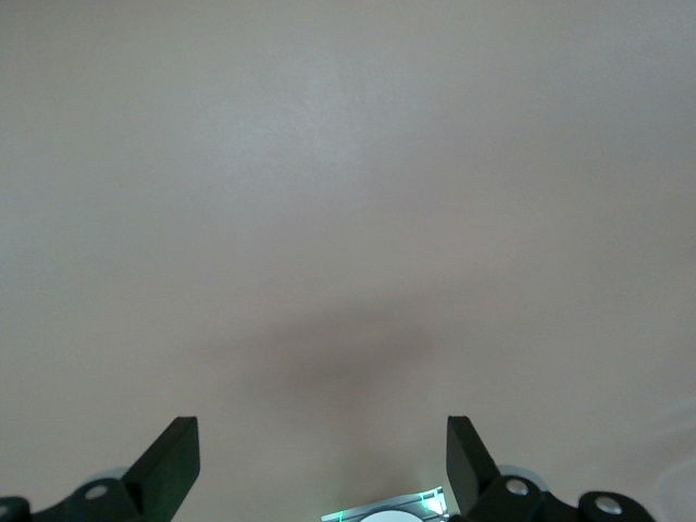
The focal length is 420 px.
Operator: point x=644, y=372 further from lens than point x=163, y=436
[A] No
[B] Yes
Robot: [B] Yes
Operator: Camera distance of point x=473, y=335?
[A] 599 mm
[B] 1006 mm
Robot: [A] 599 mm
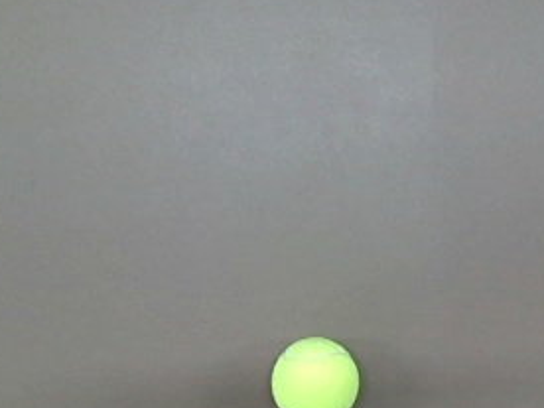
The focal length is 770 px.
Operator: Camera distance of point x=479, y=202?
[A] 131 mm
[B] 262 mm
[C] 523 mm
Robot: [C] 523 mm
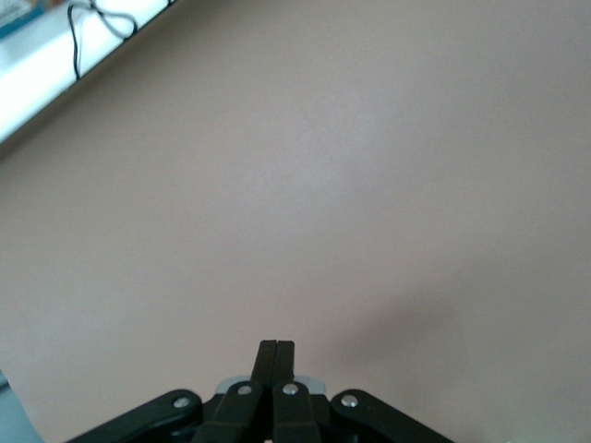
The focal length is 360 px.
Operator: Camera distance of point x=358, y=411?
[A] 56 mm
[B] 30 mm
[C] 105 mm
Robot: [C] 105 mm
